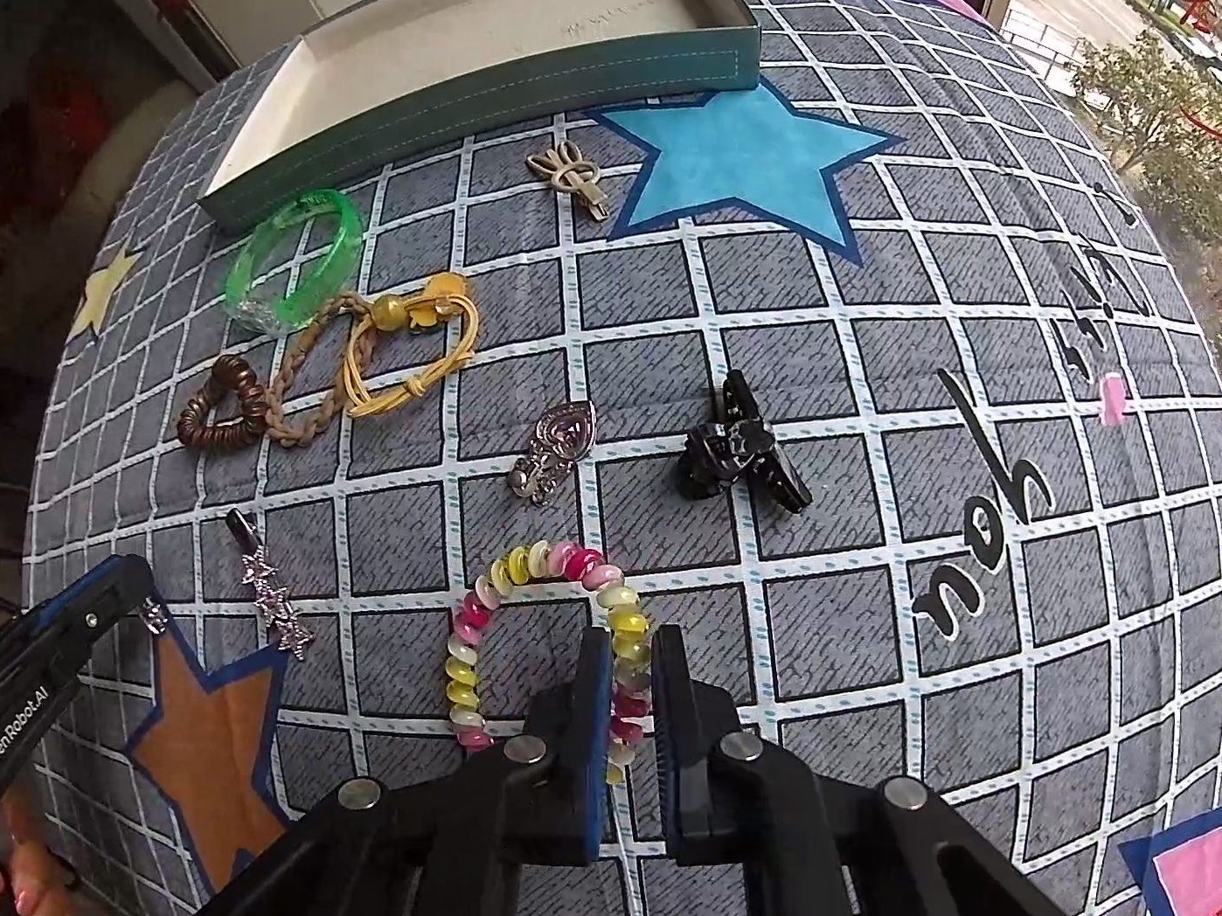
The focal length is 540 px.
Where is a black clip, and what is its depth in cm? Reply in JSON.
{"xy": [730, 447], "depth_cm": 13.8}
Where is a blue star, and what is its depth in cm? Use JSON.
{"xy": [750, 151], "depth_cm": 17.8}
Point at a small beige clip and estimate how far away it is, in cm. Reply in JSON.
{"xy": [560, 167], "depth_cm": 18.2}
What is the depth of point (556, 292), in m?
0.173
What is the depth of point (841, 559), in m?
0.143
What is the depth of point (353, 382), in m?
0.169
